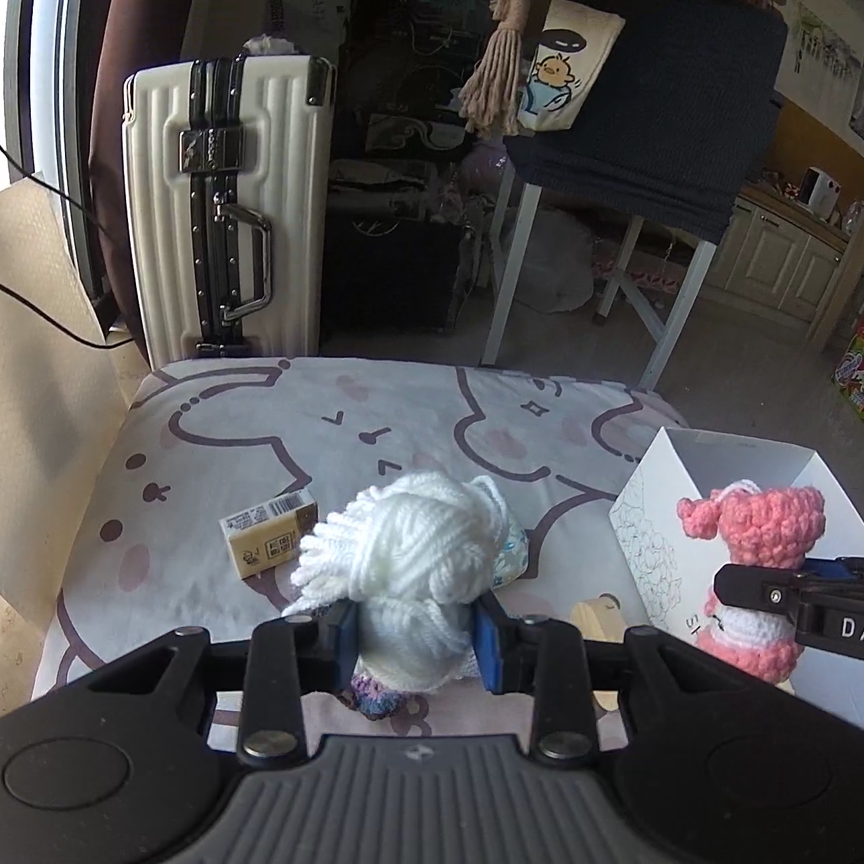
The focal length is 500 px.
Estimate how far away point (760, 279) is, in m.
1.528
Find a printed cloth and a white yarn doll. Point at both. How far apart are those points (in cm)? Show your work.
Printed cloth: pixel (299, 436), depth: about 50.2 cm
White yarn doll: pixel (413, 556), depth: about 12.2 cm
Offset across the image: about 13.6 cm
Depth offset = 50.2 - 12.2 = 38.0 cm
Straight-line distance = sqrt(offset across the image^2 + depth offset^2) = sqrt(13.6^2 + 38.0^2) = 40.4 cm
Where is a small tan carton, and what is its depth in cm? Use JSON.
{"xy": [269, 533], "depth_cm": 36.2}
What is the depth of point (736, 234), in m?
1.401
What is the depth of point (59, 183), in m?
0.434
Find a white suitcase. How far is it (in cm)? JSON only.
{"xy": [225, 208], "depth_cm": 45.4}
